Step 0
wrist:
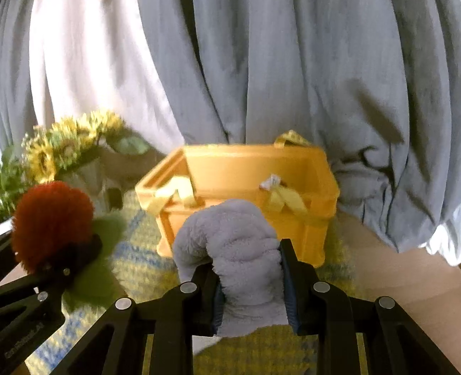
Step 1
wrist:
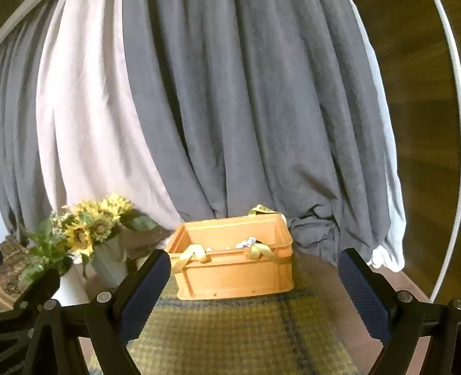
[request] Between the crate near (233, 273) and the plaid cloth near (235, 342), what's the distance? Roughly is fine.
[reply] 0.16 m.
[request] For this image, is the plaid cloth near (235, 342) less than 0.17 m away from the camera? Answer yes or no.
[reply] No.
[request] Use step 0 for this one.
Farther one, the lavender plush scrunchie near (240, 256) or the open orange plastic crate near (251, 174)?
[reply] The open orange plastic crate.
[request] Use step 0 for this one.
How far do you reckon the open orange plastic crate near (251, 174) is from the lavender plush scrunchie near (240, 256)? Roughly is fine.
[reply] 0.36 m.
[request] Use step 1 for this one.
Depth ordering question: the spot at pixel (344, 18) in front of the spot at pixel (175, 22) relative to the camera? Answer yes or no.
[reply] Yes.
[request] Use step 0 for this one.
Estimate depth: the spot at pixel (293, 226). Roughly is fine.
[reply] 0.30 m.
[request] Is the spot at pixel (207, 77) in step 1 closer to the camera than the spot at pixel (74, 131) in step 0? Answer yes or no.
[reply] No.
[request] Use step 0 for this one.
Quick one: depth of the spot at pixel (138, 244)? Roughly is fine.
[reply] 0.40 m.
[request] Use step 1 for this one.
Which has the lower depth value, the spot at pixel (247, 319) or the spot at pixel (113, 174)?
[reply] The spot at pixel (247, 319).
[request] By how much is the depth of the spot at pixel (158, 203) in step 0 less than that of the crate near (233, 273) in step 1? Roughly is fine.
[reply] 0.18 m.
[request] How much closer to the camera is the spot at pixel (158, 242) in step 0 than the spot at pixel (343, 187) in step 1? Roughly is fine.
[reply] 0.11 m.
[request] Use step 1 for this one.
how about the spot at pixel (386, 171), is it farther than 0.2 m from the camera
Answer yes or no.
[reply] Yes.
